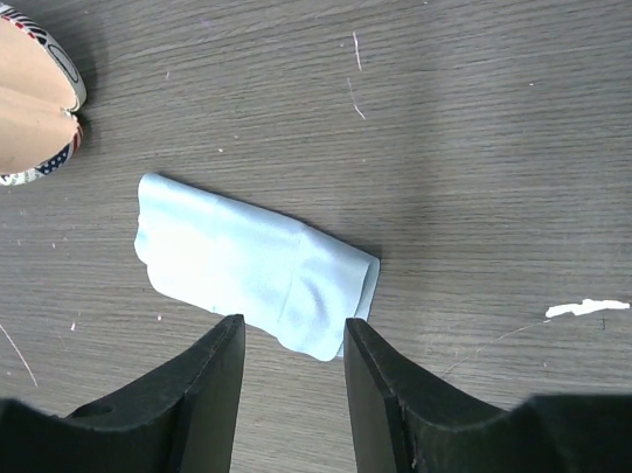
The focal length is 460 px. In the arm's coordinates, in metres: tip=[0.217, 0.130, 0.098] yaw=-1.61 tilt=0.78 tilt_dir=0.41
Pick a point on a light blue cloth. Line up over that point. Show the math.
Light blue cloth: at (219, 255)
Going straight down, the gripper lands at: (362, 280)
Gap right in the image ≈ -0.084 m
Gap up in the image ≈ 0.008 m
Image right, in the arm's axes = (cos(yaw), sin(yaw)) = (cos(-1.61), sin(-1.61)) = (-0.039, -0.999)
Image up, in the arm's axes = (-sin(yaw), cos(yaw)) = (0.999, -0.039)
Move = gap right · image right + gap up · image up = -0.084 · (-0.039, -0.999) + 0.008 · (0.999, -0.039) = (0.011, 0.084) m
Goal = tip + move = (0.217, 0.130) + (0.011, 0.084) = (0.228, 0.214) m
Distance to move = √(0.011² + 0.084²) = 0.085 m
Lined up already (within 0.02 m)? 0.085 ≥ 0.02, so no
